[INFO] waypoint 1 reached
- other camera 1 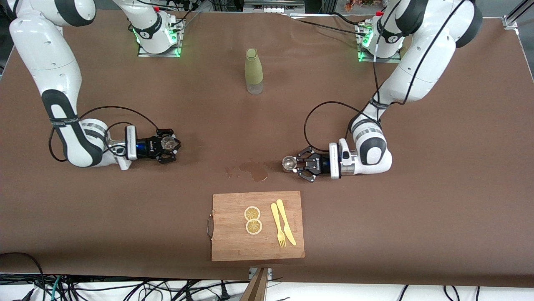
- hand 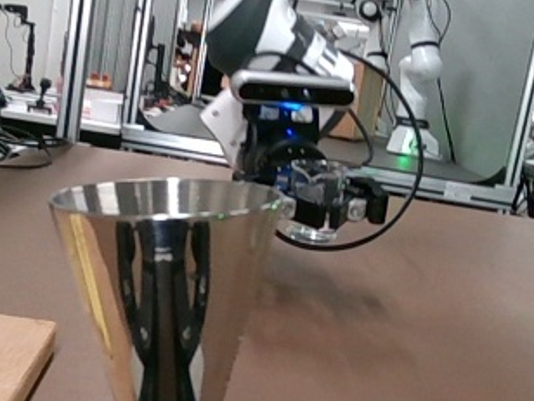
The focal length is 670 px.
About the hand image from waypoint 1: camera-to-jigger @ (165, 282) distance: 11.5 centimeters
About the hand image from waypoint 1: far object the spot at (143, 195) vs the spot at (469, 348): The spot at (469, 348)
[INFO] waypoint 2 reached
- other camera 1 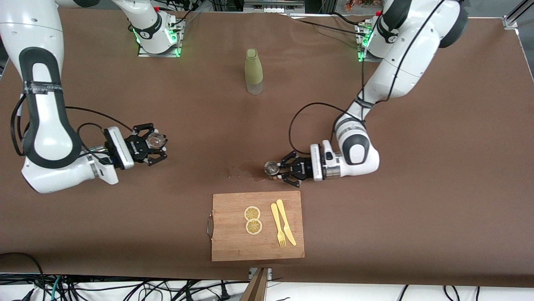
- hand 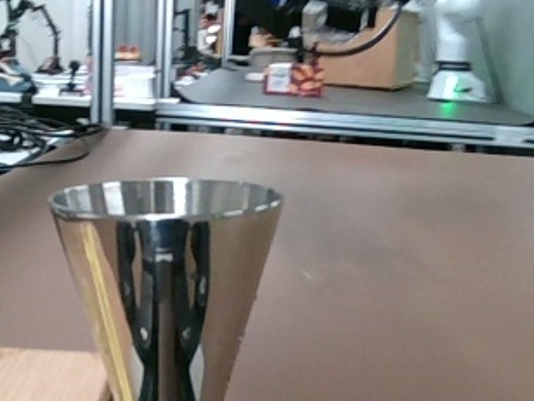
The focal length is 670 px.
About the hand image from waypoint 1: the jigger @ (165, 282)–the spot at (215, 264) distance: 0.9 centimeters
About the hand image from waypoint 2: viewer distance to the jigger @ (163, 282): 11.3 centimeters
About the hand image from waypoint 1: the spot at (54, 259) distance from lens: 61.5 centimeters
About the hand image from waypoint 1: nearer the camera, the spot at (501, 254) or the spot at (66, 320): The spot at (66, 320)
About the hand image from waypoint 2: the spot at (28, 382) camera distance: 36.0 centimeters
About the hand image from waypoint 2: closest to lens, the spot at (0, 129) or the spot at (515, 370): The spot at (515, 370)
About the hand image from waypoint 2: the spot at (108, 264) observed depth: 11.3 centimeters
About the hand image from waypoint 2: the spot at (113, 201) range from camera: 14.4 centimeters
